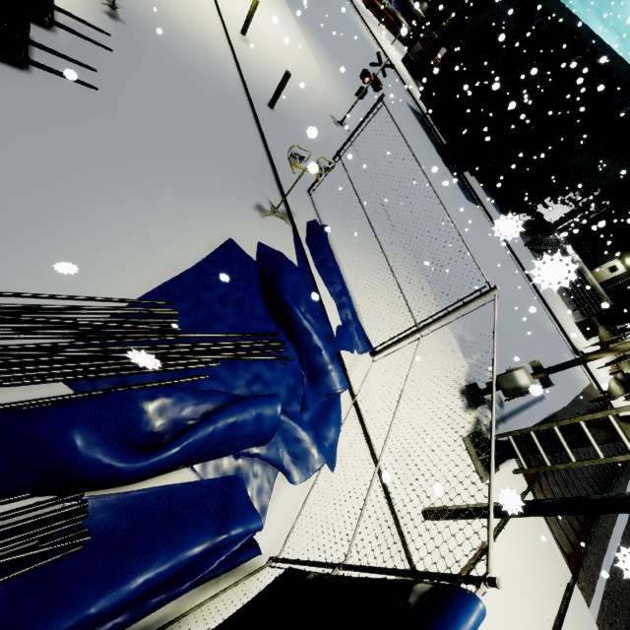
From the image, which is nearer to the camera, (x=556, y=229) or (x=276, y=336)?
(x=276, y=336)

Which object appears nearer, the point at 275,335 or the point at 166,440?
the point at 166,440

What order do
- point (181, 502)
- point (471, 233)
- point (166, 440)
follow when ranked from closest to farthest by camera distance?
point (181, 502), point (166, 440), point (471, 233)

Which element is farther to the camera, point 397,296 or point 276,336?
point 397,296

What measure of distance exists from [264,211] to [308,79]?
1012 centimetres

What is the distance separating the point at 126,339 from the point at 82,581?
269 centimetres

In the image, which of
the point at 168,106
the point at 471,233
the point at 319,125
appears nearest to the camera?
the point at 168,106

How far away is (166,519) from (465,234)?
19.1 m

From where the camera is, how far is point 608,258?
32.5 meters

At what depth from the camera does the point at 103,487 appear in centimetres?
339

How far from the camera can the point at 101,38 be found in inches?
289

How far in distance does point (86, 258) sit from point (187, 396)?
259 cm

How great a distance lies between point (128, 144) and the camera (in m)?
6.30

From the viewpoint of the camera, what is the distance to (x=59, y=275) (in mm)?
4426

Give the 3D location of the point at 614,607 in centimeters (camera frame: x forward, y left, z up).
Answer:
(886, -843, -824)

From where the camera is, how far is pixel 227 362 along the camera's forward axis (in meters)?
5.13

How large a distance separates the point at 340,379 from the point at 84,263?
15.1ft

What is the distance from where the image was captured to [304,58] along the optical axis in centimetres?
1516

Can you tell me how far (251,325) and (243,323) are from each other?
155mm

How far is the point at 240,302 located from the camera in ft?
19.8

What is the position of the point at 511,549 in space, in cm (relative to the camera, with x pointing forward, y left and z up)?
(713, -444, -531)

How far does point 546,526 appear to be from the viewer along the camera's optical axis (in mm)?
8367

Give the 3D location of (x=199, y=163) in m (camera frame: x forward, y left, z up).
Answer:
(7.28, 2.67, 3.49)
